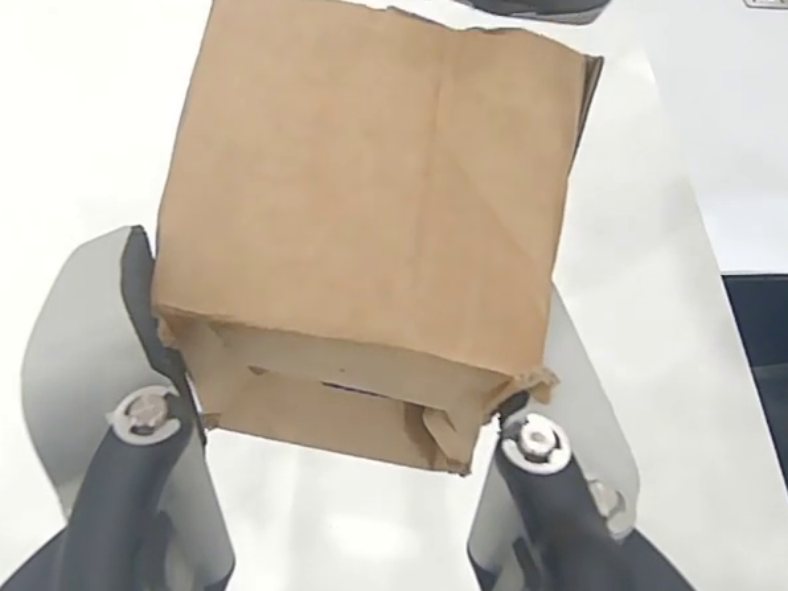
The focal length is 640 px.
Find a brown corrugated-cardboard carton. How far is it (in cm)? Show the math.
Position in the image: (370, 204)
Endpoints: (163, 191), (553, 265)
Size in the image = sqrt((553 - 163)**2 + (265 - 191)**2) = 397 px
Real size ~ 7.0 cm
Depth = focal length * real size / size in the image = 640 * 7.0 / 397 = 11.3 cm
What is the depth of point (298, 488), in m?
0.35
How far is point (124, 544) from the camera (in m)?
0.07
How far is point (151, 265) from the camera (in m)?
0.12
